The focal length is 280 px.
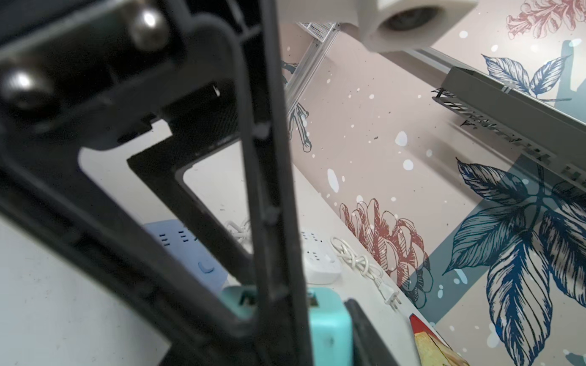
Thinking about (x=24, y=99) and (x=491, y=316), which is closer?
(x=24, y=99)

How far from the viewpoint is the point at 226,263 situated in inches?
4.76

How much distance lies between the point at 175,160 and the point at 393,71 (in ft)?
2.358

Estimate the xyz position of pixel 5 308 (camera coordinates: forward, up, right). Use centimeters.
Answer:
(22.0, -9.1, -22.5)

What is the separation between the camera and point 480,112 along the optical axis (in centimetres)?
46.5

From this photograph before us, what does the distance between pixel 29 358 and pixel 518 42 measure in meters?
0.831

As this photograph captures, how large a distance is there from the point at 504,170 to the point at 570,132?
195 mm

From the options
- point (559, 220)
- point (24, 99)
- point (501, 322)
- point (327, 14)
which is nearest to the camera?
point (24, 99)

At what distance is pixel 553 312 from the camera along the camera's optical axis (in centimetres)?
53.1

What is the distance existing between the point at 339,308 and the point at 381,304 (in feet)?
1.721

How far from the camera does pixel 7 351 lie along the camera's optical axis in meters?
0.206

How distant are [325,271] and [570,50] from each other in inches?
22.82

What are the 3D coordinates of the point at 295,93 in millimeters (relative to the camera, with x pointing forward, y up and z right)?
(876, 267, 7)

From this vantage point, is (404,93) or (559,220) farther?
(404,93)

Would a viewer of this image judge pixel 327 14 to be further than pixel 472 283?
No

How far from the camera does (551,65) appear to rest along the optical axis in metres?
0.541

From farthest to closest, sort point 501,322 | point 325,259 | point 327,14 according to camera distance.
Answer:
1. point 501,322
2. point 325,259
3. point 327,14

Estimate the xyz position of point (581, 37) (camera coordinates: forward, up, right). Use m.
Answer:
(0.517, 0.248, 0.517)

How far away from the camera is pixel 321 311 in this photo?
0.270ft

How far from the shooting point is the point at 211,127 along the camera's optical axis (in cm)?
12.2

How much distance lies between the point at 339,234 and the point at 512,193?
34.1 centimetres

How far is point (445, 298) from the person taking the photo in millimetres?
626

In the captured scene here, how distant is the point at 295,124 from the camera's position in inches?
35.24
